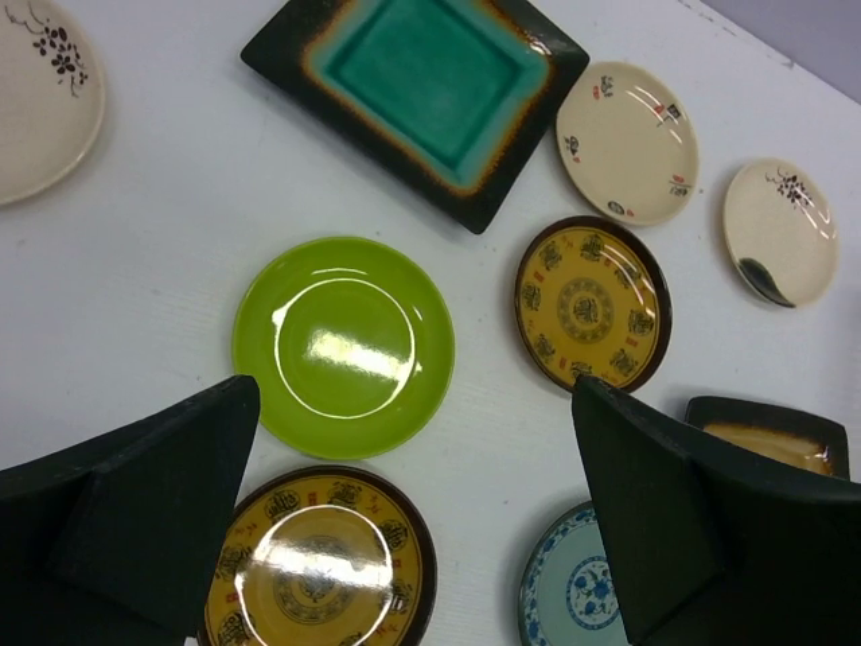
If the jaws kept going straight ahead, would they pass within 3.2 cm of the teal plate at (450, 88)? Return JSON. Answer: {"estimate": false}
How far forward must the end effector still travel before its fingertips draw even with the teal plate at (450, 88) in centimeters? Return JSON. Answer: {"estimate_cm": 32.5}
